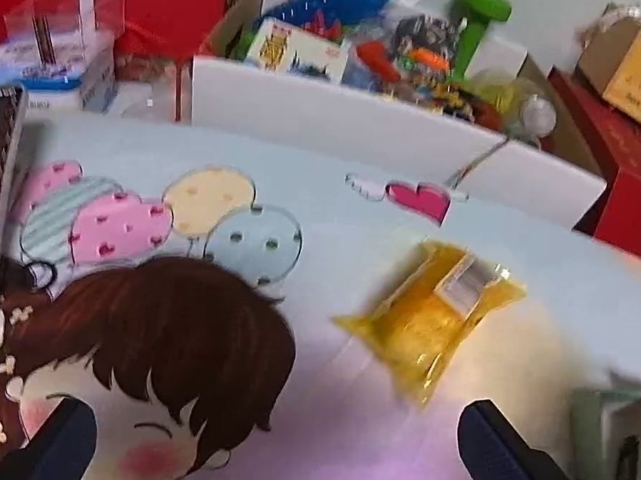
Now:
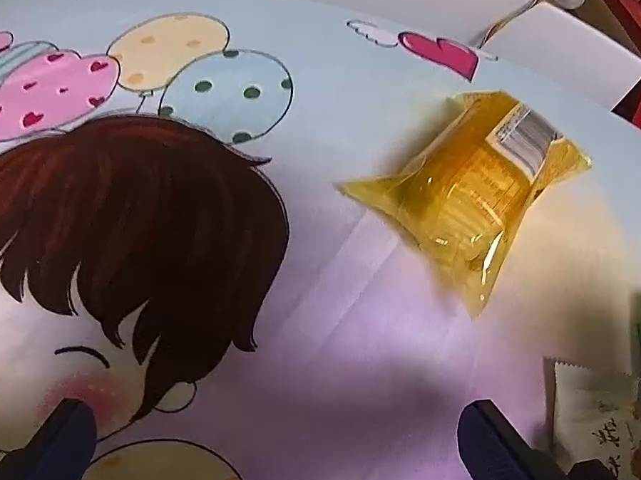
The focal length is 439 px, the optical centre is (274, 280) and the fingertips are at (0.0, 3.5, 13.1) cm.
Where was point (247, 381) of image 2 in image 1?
[265, 450]
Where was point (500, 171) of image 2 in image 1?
[442, 312]
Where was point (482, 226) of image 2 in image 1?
[427, 350]
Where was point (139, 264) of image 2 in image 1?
[193, 370]
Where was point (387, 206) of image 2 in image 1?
[364, 335]
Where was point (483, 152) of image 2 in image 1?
[431, 298]
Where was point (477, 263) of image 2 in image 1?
[423, 375]
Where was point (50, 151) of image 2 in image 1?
[124, 280]
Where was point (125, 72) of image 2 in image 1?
[177, 219]
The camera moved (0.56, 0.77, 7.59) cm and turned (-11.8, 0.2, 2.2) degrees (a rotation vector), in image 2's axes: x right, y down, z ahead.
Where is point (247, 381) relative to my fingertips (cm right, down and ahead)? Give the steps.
Same point in image 1: (265, 450)
Lens distortion: too large to triangulate
Depth ≈ 13.7 cm
Right of the camera = (x − centre x) × depth ÷ focal length = (247 − 274) × 13.7 ÷ 439 = -0.8 cm
Down from the camera = (y − centre y) × depth ÷ focal length = (381 − 280) × 13.7 ÷ 439 = 3.2 cm
From the fingertips = (right, down, depth) − fingertips = (-0.8, 3.2, 13.7) − (0.0, 3.5, 13.1) = (-0.8, -0.3, 0.6) cm
Is that point where the fingertips would close? maybe
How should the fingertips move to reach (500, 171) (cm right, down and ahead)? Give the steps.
Same point in image 1: (442, 312)
Lens distortion: too large to triangulate
Depth ≈ 13.6 cm
Right of the camera ≈ 7.9 cm
Down from the camera ≈ -3.8 cm
From the fingertips = (right, down, depth) − fingertips = (7.9, -3.8, 13.6) − (0.0, 3.5, 13.1) = (7.9, -7.3, 0.5) cm
Is that point where the fingertips would close? no
